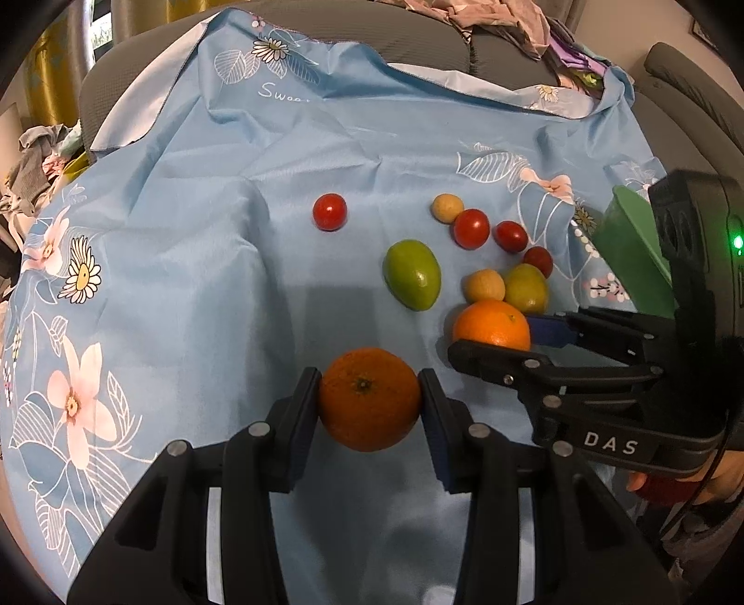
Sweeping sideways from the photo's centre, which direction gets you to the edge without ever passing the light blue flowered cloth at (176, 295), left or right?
Right.
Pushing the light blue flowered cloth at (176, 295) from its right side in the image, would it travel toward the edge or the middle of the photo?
The edge.
